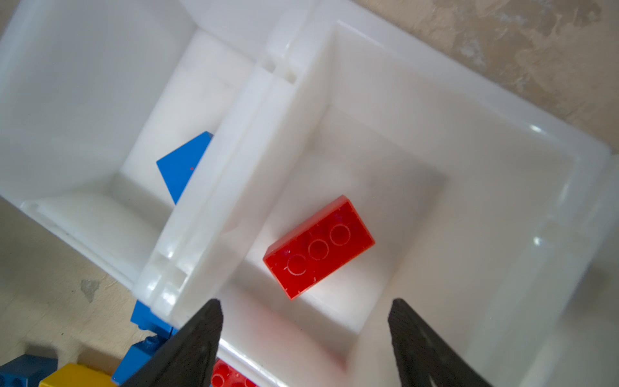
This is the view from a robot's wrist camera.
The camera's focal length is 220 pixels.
- To push the blue lego at <177, 165> aside, should the gripper travel along the left or right part of the frame?
- Left.
- Reading the image from its right edge, does the red lego at <332, 237> come later than the blue lego at <177, 165>?
- No.
- If a waterline drawn on the image rose steadily from its bottom edge, which of the red lego at <332, 237> or the blue lego at <177, 165> would it reach first?
- The red lego.
